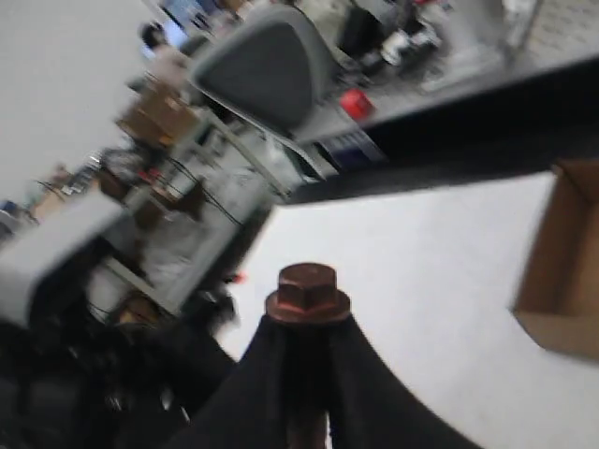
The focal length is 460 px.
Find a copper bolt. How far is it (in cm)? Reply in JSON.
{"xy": [307, 291], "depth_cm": 9.5}
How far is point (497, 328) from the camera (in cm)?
33.2
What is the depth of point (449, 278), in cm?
38.8
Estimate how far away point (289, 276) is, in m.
0.10
